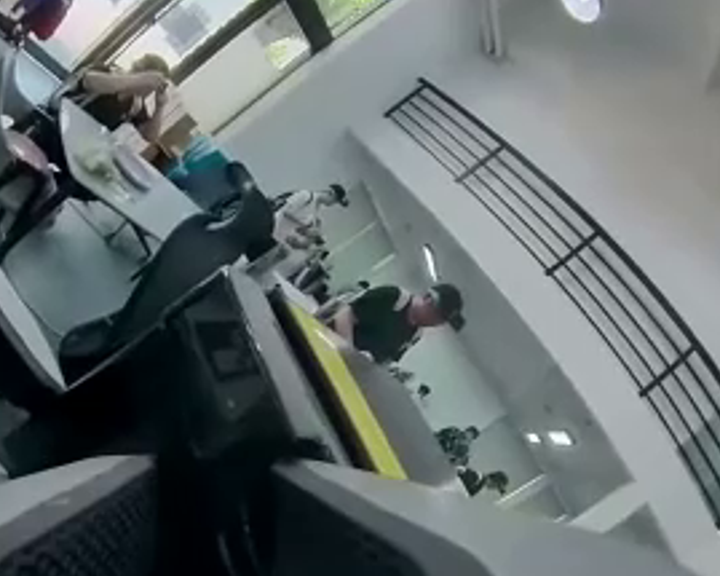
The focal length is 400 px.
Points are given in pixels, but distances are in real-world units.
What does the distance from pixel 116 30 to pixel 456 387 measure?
5848 millimetres

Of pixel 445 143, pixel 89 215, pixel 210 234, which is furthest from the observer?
pixel 445 143

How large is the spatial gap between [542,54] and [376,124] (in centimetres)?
247.1

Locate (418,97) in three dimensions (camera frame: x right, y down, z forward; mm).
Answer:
(920, -2598, 5503)

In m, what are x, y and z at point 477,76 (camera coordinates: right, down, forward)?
(1.744, -2.820, 5.369)

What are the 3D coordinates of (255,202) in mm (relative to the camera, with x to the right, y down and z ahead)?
(-276, -235, 1063)

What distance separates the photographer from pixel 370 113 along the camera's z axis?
539.5 cm

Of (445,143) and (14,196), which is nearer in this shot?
(14,196)

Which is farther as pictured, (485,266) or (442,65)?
(442,65)

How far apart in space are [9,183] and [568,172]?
205.95 inches

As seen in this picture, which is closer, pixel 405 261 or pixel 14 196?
pixel 14 196

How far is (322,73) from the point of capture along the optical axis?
4.538 m

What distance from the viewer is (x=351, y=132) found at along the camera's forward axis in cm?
545.8

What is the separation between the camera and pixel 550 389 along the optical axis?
4517 millimetres

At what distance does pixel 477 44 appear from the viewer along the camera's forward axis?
217.16 inches

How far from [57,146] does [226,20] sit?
11.516 ft

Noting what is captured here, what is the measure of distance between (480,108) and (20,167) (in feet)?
17.763

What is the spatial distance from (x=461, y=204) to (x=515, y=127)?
126.1 centimetres

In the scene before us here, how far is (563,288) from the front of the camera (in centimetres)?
437.0

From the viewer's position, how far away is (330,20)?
4422mm

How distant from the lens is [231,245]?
1.064m

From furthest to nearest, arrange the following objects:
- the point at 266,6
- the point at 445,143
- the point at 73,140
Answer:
the point at 445,143 → the point at 266,6 → the point at 73,140

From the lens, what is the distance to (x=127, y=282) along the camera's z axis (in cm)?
236.8
